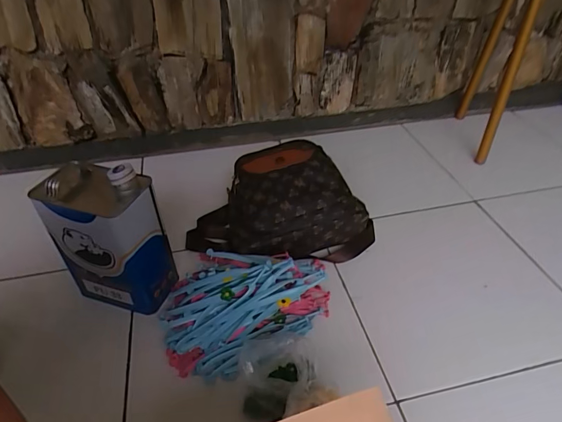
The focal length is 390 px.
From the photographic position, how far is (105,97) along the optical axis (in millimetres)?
956

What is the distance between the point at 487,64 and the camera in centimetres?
110.7

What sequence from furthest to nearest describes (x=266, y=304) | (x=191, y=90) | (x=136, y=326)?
1. (x=191, y=90)
2. (x=136, y=326)
3. (x=266, y=304)

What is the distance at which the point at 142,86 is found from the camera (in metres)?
0.97

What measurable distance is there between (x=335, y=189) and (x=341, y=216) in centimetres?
5.5

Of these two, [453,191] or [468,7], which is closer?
[468,7]

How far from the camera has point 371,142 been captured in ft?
3.84

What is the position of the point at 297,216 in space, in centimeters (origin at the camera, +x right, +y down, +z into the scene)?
(3.0, 1.1, 70.6)

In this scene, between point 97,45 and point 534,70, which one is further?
point 534,70

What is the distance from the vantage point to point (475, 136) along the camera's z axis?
1.17 metres

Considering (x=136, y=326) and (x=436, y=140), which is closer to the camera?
(x=136, y=326)

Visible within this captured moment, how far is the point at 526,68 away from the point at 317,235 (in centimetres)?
93.1

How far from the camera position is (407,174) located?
3.964ft

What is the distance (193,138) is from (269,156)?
0.36m

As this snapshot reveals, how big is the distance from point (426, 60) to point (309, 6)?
0.38 meters

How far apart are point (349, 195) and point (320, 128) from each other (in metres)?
0.45

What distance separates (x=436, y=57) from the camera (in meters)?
1.08

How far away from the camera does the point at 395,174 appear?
1187mm

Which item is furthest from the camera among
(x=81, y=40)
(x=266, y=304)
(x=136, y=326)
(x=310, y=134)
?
(x=310, y=134)

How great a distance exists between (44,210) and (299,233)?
0.41 meters

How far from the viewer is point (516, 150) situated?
1247 millimetres

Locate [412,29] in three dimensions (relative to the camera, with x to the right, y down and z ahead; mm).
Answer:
(346, -477, 1020)

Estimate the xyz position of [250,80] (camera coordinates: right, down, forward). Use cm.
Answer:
(-7.8, -33.8, 100.4)
